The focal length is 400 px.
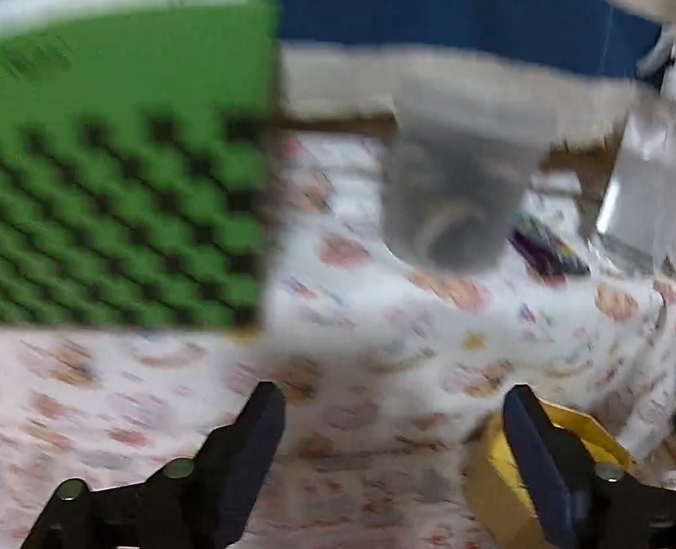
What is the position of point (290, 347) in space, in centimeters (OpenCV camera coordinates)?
(-2.5, 3.7, 20.4)

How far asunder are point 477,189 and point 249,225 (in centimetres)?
11.8

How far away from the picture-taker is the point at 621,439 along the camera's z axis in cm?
34.6

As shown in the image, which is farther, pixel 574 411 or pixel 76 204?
pixel 574 411

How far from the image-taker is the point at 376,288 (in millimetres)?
202

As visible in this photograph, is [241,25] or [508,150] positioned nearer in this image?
[241,25]

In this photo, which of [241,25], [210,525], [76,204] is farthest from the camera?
[76,204]

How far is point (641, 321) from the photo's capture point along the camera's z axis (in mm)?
242

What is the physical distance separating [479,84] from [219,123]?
7.54 inches

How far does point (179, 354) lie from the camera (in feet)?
0.637

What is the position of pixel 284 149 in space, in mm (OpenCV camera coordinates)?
(-37, -84, 261)

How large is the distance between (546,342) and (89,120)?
0.262 meters

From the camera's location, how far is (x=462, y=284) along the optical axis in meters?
0.214

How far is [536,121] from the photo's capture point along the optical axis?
0.175 metres

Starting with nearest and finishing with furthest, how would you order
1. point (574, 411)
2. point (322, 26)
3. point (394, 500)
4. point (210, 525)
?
point (210, 525) → point (322, 26) → point (394, 500) → point (574, 411)

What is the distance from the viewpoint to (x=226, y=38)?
0.104 metres

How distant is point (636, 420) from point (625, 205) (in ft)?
0.835

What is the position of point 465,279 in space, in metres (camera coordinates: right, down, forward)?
(0.071, 0.003, 0.217)

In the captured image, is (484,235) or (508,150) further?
(484,235)

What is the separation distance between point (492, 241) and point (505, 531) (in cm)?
17.9

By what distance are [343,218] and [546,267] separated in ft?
0.449

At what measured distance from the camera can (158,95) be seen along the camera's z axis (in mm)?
110

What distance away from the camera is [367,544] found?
0.208 meters
